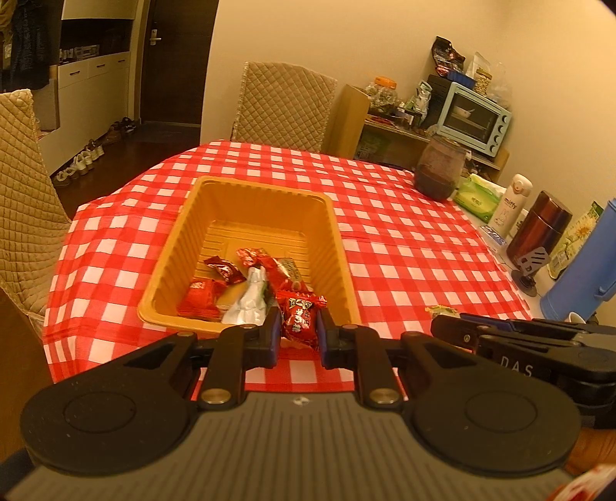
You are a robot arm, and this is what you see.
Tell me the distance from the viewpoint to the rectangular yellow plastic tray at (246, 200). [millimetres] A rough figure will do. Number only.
449

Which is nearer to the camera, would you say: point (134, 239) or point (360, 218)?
point (134, 239)

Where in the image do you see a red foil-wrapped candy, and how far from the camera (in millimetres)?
(299, 317), 147 millimeters

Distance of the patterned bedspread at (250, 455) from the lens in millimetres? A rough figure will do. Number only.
Not in frame

